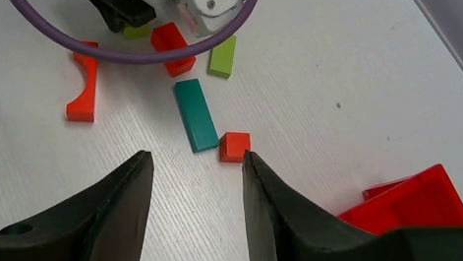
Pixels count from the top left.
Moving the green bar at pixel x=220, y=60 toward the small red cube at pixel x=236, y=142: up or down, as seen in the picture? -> down
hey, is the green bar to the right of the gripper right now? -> yes
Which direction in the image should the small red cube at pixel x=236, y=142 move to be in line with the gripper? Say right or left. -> left
